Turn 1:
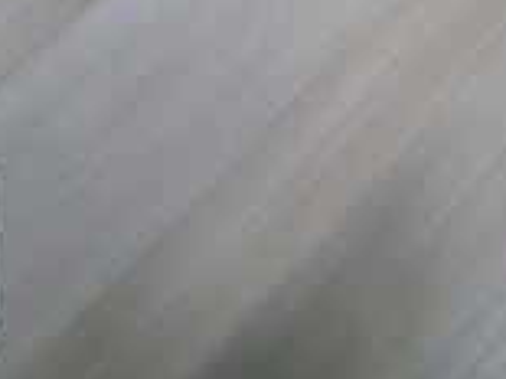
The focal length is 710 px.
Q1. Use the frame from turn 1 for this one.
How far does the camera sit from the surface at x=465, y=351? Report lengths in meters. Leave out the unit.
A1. 0.138

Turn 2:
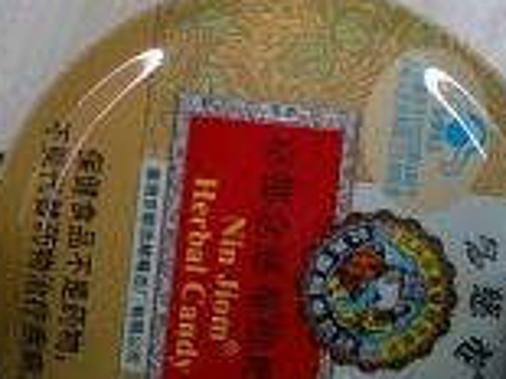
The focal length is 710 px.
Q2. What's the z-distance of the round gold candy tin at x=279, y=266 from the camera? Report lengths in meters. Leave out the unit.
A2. 0.079

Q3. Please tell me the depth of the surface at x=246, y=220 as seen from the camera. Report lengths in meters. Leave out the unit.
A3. 0.079

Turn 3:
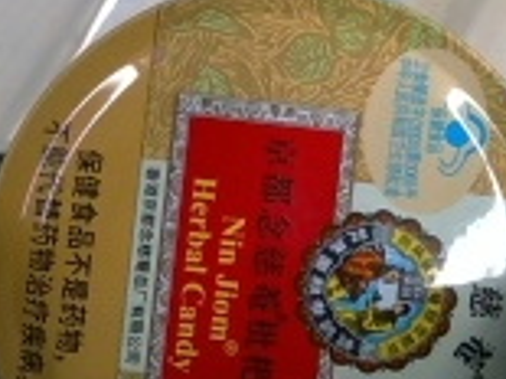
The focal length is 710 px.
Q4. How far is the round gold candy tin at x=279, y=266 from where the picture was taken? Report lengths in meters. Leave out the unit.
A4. 0.080

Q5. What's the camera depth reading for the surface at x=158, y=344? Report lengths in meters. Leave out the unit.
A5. 0.079

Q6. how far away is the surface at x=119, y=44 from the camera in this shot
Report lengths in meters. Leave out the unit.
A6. 0.080

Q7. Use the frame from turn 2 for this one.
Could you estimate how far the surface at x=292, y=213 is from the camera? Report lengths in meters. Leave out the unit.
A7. 0.079

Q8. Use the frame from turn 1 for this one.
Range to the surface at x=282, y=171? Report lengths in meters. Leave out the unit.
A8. 0.144

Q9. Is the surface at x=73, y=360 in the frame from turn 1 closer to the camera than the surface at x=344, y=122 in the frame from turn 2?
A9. no

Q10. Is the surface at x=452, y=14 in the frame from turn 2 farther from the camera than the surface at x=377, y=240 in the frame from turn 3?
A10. yes

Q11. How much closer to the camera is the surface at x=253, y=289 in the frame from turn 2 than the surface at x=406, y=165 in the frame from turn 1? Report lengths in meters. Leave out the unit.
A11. 0.068

